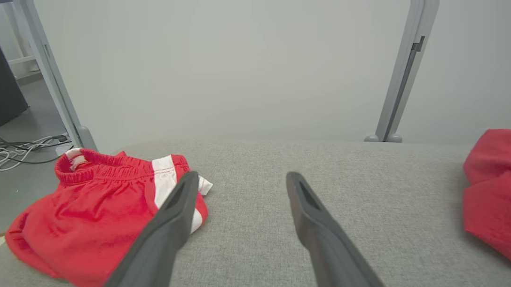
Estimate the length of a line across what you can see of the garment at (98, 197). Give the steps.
Physical size ≈ 14.3 cm
Edge pixels: (42, 272), (130, 156)
Apparent size = sqrt((130 - 42)^2 + (272 - 156)^2) = 146 px
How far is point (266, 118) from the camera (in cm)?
69.1
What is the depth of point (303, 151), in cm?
36.8
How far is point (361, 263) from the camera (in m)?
0.06
